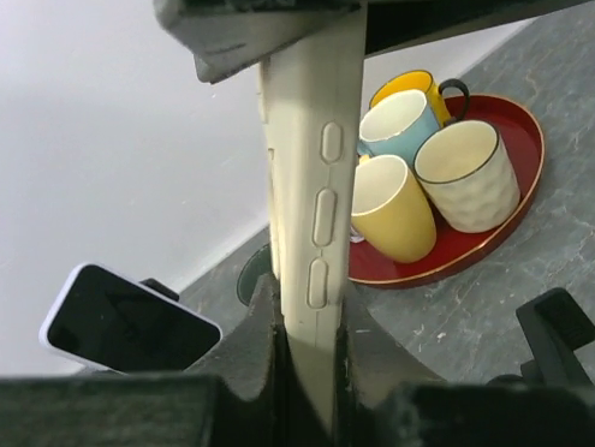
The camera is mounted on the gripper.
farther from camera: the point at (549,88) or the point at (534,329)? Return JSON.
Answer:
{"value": "point at (549,88)"}
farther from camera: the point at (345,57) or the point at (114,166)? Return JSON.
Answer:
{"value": "point at (114,166)"}
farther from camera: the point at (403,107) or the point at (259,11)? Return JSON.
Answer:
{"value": "point at (403,107)"}
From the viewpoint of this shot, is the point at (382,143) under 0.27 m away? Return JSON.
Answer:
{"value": false}
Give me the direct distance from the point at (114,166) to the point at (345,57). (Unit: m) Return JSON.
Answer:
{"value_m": 0.667}
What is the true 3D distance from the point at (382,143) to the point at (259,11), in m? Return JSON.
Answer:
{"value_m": 0.460}
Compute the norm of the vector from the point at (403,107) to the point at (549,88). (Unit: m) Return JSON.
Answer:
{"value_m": 0.205}
